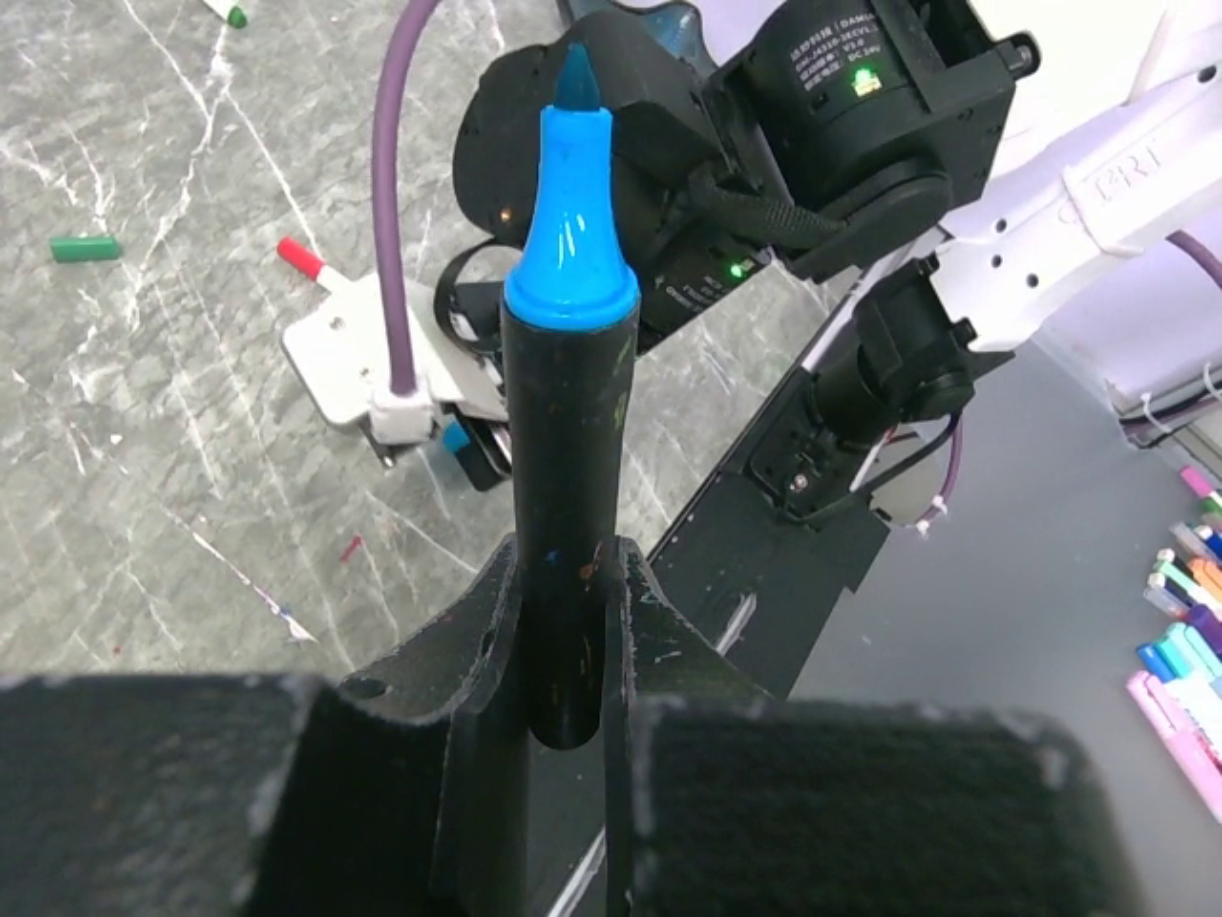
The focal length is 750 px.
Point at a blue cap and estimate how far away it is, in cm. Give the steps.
Position in the image: (569, 281)
Edge pixels: (568, 331), (585, 110)
Size in pixels = √((585 − 568)² + (331 − 110)²) = 222 px
Real size ≈ 2.3 cm
Distance from the camera = focal length × real size ÷ size in pixels = 750 × 2.3 ÷ 222 = 7.8 cm
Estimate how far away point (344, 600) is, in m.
0.389
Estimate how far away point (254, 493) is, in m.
0.395
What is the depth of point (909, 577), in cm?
52.8
